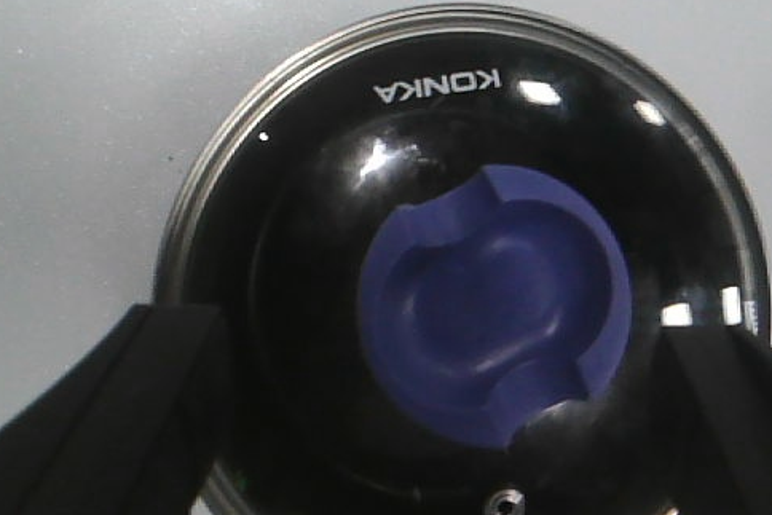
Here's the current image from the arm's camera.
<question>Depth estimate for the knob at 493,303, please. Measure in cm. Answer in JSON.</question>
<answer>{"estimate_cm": 17.7}</answer>
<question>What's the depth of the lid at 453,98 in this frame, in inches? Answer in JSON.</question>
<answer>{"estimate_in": 8.5}</answer>
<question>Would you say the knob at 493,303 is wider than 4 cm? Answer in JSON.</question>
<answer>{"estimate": true}</answer>
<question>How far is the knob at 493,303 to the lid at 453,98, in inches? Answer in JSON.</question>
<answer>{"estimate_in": 2.6}</answer>
